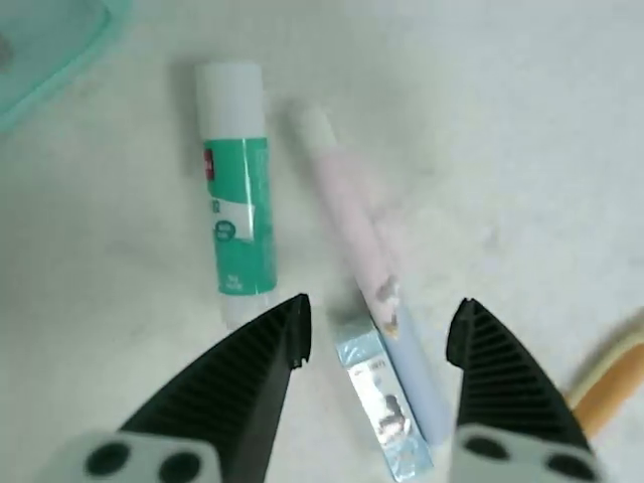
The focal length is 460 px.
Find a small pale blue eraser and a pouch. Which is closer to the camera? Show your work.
Small pale blue eraser: at (384, 407), depth ≈ 17.2 cm
Pouch: at (45, 45), depth ≈ 14.5 cm
Compare the depths: 14.5 < 17.2
Closer to the camera: pouch
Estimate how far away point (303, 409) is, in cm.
18.4
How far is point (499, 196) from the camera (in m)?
0.171
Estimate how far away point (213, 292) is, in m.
0.169
